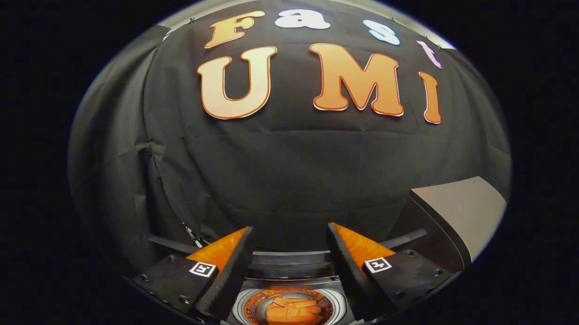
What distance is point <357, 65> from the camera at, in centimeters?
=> It's roughly 42.0 cm from the lens.
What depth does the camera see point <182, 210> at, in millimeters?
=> About 629 mm.
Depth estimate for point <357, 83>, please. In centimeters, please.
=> About 44.7 cm.
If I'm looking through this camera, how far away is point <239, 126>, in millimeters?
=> 550 mm, roughly.
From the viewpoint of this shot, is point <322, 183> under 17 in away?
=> no
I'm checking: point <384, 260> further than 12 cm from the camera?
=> no
